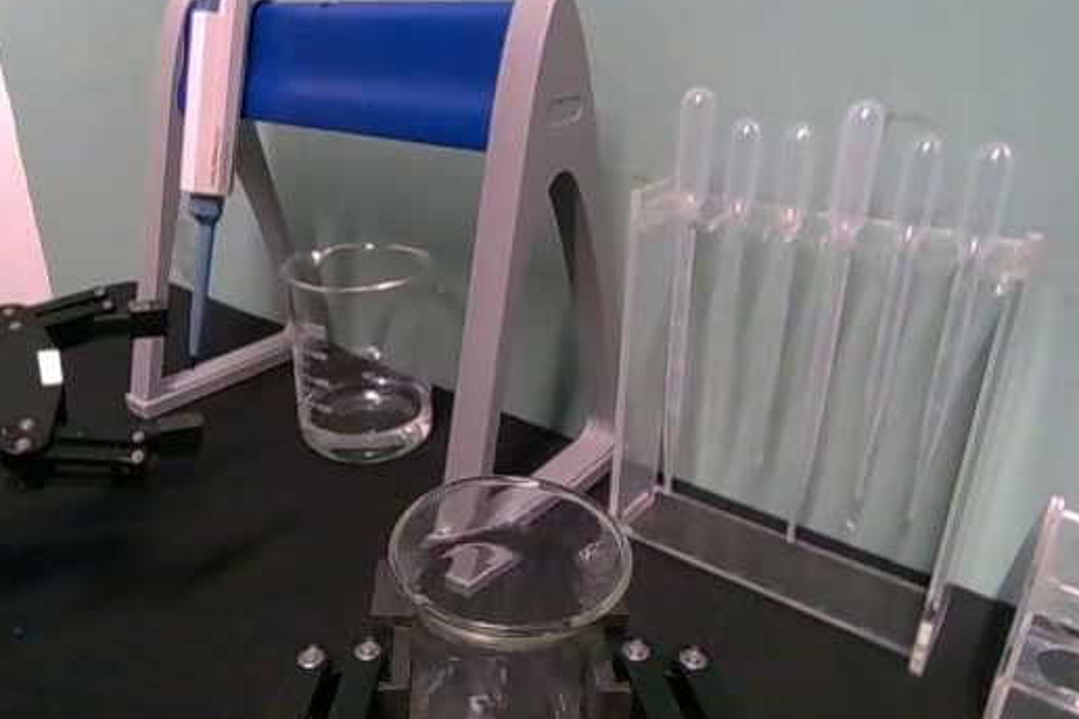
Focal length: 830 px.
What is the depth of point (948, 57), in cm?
33.6
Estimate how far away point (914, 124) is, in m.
0.352
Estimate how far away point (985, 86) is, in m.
0.330
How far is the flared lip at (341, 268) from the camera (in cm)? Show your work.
Real span ≈ 9.1 cm
Opposite edges: (281, 268), (429, 268)
Span in pixels = 429 − 281 = 148 px
Distance = focal length × real span ÷ span in pixels = 830 × 9.1 ÷ 148 = 51.0 cm
